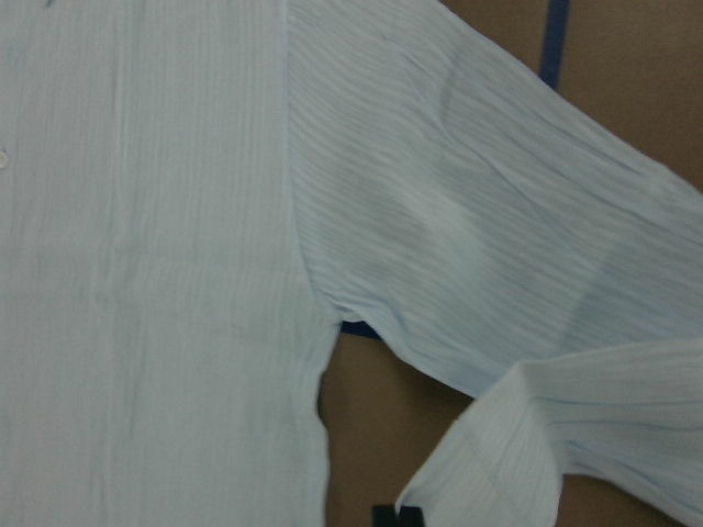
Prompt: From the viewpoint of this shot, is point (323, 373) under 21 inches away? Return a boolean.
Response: true

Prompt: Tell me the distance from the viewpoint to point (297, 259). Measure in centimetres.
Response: 29.7 centimetres

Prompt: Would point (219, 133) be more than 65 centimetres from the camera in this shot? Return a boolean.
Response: false

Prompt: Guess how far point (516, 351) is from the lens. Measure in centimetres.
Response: 25.8 centimetres

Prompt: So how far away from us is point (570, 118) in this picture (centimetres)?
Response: 24.9 centimetres

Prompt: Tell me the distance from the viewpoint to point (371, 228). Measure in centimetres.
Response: 28.4 centimetres

